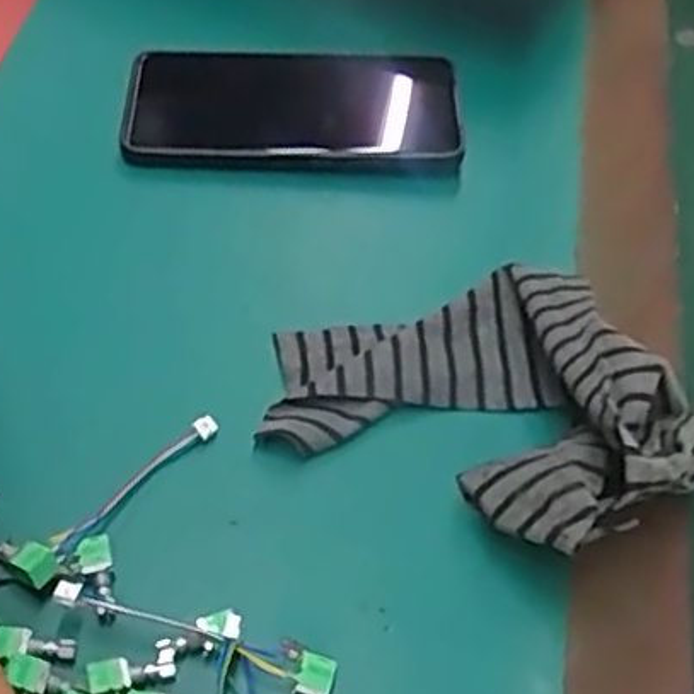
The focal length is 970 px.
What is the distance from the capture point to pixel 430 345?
40.4cm

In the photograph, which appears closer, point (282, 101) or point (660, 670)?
point (660, 670)

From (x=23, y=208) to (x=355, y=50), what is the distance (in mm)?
194

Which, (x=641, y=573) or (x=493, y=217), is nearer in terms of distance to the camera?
(x=641, y=573)

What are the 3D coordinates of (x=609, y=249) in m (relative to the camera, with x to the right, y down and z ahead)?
(0.124, -0.045, 0.484)

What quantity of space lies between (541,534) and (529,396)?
81 mm

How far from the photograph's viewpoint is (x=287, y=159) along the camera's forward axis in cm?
47.1

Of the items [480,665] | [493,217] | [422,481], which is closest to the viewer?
[480,665]

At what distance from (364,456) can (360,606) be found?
0.061 metres

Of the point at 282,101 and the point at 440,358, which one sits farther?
the point at 282,101

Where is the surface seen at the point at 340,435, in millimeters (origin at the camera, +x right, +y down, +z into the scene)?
(-3, 35, 376)

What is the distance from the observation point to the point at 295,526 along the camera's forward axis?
1.168 ft

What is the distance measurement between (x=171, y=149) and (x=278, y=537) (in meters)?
0.206

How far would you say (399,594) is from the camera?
343 millimetres

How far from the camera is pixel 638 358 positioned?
1.251 feet

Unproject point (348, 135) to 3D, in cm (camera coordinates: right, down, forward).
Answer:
(0.0, -10.5, 49.4)

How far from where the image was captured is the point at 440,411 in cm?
39.2

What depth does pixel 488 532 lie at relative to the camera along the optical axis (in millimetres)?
355

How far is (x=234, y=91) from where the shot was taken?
50.3 centimetres

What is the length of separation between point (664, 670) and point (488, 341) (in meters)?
0.143

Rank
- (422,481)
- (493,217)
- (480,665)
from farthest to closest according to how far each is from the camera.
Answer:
(493,217) > (422,481) > (480,665)

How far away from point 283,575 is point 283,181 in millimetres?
206

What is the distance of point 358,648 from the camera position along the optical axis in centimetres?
32.8
